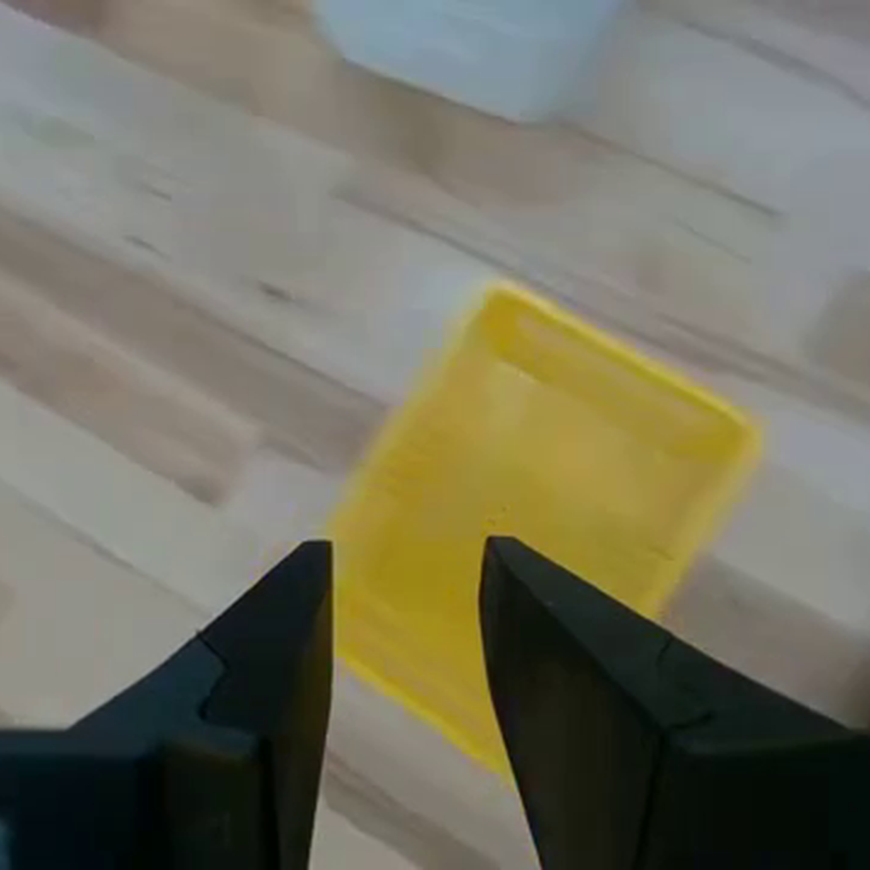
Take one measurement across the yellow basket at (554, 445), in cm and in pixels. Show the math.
Physical span ≈ 15.2 cm
Edge pixels: (400, 702), (633, 352)
Span in pixels = sqrt((633 - 400)^2 + (702 - 352)^2) = 420 px
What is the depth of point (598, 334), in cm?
28.3
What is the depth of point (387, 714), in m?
0.345
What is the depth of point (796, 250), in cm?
32.5
